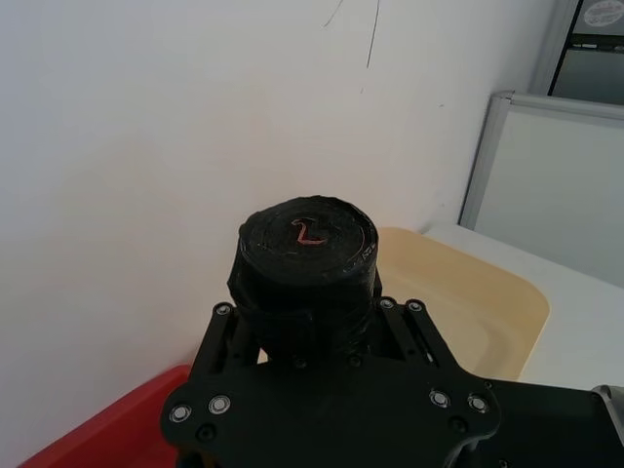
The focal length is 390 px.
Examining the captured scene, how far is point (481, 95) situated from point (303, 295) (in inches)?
28.27

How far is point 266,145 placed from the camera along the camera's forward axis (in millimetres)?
353

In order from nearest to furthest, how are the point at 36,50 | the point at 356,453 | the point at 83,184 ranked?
1. the point at 356,453
2. the point at 36,50
3. the point at 83,184

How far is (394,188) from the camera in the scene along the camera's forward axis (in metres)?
0.576

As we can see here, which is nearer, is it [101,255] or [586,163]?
[101,255]

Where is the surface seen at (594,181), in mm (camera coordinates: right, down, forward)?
(525, -87, 711)

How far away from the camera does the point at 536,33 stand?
2.601 ft

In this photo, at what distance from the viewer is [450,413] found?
0.331 ft

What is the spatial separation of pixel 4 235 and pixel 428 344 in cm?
24.4

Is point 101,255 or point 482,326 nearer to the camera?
point 101,255

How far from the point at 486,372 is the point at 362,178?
0.876 ft

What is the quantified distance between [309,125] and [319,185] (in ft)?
0.241

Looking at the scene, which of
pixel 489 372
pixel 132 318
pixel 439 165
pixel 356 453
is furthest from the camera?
pixel 439 165

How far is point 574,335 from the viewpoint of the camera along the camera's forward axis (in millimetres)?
517

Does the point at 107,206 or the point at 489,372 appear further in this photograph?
the point at 489,372

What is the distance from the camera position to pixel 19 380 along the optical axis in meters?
0.265

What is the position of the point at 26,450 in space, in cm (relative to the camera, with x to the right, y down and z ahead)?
(-21.6, 16.8, 28.7)

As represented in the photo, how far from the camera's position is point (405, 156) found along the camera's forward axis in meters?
0.563

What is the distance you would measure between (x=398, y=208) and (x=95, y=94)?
466 mm

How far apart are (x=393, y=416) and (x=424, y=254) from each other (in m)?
0.446

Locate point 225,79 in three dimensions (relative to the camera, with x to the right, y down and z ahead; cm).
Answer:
(-6.8, -11.4, 29.5)

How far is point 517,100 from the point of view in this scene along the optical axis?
73.6cm

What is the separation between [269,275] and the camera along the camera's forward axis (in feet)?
0.338
